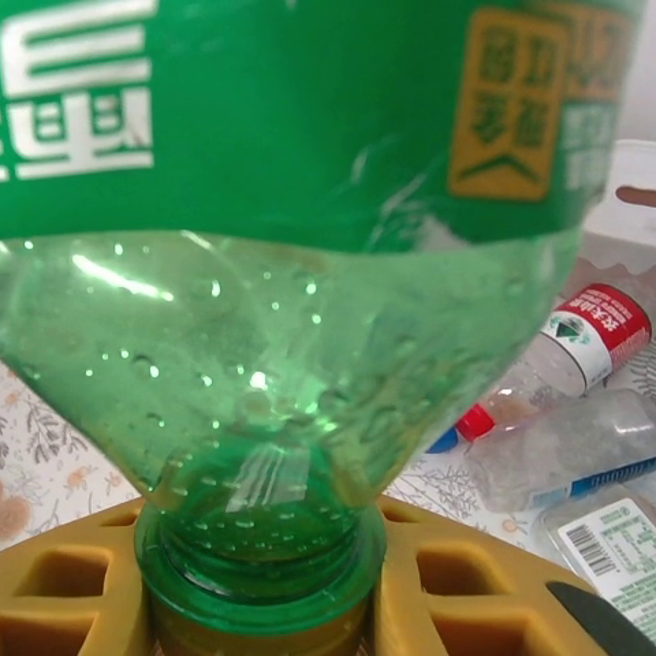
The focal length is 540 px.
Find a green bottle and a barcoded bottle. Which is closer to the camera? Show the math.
Green bottle: at (257, 233), depth ≈ 4.9 cm
Barcoded bottle: at (585, 444), depth ≈ 35.5 cm
Comparison: 4.9 < 35.5
Closer to the camera: green bottle
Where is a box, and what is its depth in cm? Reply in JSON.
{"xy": [636, 238], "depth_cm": 40.3}
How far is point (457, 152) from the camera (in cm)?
5.0
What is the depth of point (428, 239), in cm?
5.2
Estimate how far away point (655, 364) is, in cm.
42.8
